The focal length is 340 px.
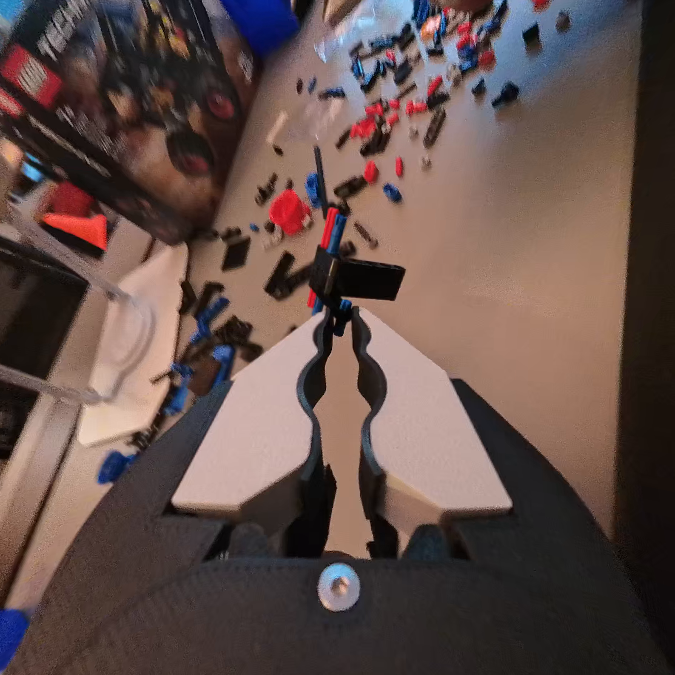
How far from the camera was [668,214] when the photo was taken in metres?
0.140

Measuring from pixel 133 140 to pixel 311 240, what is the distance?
0.197 meters

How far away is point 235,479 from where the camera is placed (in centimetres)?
6.8

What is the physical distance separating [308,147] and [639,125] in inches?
10.20

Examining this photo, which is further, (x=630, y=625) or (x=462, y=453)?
(x=462, y=453)

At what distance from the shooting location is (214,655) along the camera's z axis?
0.042 metres

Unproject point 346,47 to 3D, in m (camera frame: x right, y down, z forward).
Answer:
(0.010, -0.298, 0.364)

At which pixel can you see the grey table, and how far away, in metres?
(508, 250), 0.189 metres

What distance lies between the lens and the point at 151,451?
0.074 meters

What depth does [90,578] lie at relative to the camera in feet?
0.173

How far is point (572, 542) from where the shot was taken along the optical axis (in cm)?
5.6

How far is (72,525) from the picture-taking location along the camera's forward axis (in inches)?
13.47

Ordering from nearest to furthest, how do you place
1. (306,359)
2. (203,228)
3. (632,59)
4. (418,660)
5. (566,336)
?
(418,660) < (306,359) < (566,336) < (632,59) < (203,228)

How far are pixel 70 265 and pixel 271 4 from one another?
0.382m

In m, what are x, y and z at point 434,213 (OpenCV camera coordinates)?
(0.064, -0.081, 0.227)

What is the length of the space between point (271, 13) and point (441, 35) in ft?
0.864

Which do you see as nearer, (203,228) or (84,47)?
(84,47)

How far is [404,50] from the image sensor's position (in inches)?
12.10
